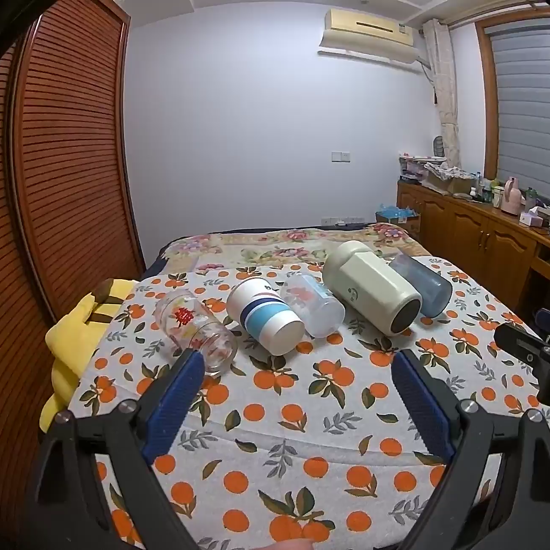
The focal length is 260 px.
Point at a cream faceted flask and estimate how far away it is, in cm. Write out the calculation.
Pixel: (371, 285)
Edges: (354, 308), (388, 265)
Apparent span = √((388 − 354)² + (308 − 265)²) = 55 px
Real span ≈ 7.4 cm
Distance = focal length × real span / apparent span = 260 × 7.4 / 55 = 35.0 cm
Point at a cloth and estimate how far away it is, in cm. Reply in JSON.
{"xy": [301, 406], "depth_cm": 23.5}
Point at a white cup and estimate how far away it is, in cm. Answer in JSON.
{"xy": [265, 315], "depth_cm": 28.3}
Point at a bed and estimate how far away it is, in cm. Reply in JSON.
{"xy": [301, 236], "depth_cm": 144.9}
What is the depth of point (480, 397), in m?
0.220
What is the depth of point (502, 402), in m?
0.207
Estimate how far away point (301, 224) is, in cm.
231.5
